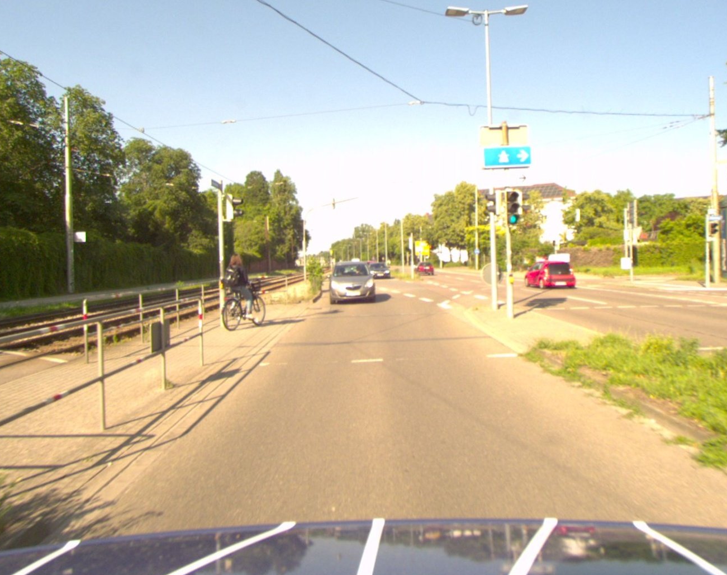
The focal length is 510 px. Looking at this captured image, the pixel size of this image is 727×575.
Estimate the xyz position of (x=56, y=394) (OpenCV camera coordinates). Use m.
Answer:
(-3.89, 1.35, 6.69)

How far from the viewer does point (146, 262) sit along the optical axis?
37889mm

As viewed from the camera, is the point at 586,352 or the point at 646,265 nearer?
the point at 586,352

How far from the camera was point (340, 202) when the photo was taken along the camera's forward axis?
38.2 metres

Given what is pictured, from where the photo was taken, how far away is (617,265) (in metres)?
44.7

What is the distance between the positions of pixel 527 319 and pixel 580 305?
4705mm

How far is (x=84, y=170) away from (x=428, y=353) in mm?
27357

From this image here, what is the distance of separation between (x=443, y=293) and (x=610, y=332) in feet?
44.3

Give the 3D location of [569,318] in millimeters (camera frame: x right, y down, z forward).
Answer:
(5425, 795, 13196)

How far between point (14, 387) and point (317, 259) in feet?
67.6

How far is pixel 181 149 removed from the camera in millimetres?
52207

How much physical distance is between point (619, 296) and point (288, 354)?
51.8 ft

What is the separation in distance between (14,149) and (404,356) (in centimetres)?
3116

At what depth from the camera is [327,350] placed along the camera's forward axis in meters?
9.83

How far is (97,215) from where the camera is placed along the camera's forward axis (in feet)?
120

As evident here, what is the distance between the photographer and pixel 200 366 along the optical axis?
26.6 feet

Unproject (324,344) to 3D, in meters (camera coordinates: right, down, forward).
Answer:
(-0.77, 1.17, 10.62)

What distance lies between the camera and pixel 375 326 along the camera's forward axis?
1293cm

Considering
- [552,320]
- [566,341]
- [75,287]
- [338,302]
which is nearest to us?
[566,341]

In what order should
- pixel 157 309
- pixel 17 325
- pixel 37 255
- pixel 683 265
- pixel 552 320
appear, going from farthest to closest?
pixel 683 265 > pixel 37 255 > pixel 157 309 > pixel 17 325 > pixel 552 320

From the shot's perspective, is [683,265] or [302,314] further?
[683,265]

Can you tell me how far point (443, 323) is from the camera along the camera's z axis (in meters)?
13.2

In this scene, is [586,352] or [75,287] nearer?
[586,352]
